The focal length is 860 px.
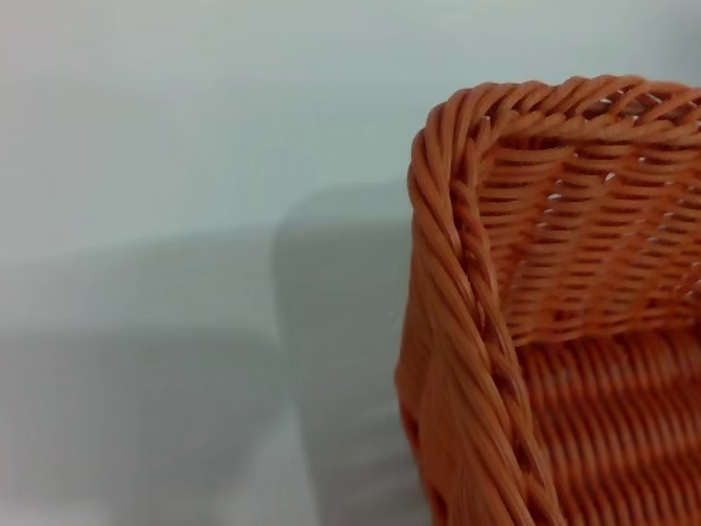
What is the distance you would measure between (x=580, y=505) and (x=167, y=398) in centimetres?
13.8

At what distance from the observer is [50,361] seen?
0.275 metres

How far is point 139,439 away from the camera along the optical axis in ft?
0.881

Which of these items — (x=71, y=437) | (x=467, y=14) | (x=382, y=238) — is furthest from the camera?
(x=467, y=14)

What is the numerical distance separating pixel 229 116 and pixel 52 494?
15.4 centimetres

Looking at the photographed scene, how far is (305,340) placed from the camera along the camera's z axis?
295mm

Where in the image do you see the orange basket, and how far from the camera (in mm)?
(595, 365), 307 mm

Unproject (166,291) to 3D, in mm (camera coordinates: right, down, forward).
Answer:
(-63, 10, 294)

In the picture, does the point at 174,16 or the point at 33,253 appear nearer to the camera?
the point at 33,253

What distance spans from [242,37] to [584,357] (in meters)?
0.184

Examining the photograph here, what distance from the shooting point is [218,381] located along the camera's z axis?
0.929 ft

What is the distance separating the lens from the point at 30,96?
1.051 ft

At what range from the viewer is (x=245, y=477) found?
270 mm

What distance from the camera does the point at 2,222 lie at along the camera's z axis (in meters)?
0.295

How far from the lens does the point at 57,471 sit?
0.259 m

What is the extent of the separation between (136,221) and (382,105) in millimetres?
111

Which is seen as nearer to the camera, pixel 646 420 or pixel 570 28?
pixel 646 420

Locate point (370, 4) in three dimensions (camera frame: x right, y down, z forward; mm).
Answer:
(9, -111, 377)
